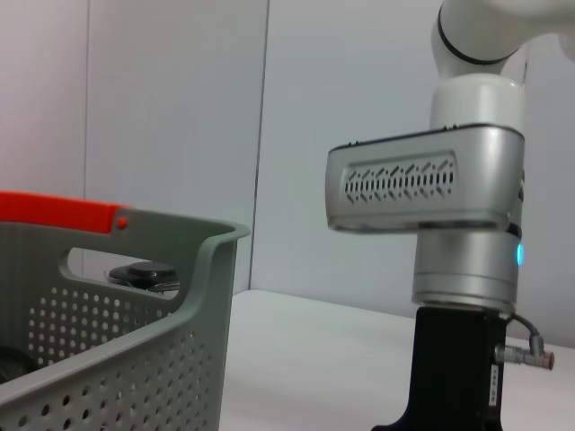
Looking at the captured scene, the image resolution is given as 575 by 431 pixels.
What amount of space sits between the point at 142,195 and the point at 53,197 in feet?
0.649

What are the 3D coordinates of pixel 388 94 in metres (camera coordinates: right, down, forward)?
(0.158, -0.184, 0.813)

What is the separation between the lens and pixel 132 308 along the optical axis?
1.368 ft

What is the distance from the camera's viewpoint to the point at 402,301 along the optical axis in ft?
2.774

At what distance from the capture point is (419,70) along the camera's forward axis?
79.5cm

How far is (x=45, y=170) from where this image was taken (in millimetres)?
507

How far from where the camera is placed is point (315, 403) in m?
0.525

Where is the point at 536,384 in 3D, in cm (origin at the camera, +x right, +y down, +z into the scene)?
(28.3, 18.5, 61.3)

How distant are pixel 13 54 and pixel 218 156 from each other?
1.135 ft

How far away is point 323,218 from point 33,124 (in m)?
0.484

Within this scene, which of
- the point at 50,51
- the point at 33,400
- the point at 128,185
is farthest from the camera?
the point at 128,185

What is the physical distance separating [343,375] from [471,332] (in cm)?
31.5

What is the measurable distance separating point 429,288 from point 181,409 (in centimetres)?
15.5

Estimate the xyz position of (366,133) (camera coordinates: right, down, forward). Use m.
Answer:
(0.128, -0.129, 0.831)

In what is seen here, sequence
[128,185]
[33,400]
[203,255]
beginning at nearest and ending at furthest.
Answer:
[33,400]
[203,255]
[128,185]

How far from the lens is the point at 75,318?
439mm

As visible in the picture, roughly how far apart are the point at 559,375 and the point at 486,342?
42.5cm

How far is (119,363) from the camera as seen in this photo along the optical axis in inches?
9.51

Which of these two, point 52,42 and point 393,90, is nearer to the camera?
point 52,42

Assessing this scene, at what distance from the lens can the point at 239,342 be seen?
0.671 meters

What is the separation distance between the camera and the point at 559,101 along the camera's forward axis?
0.743m

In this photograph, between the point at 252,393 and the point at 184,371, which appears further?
the point at 252,393

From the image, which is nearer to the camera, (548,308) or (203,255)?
(203,255)
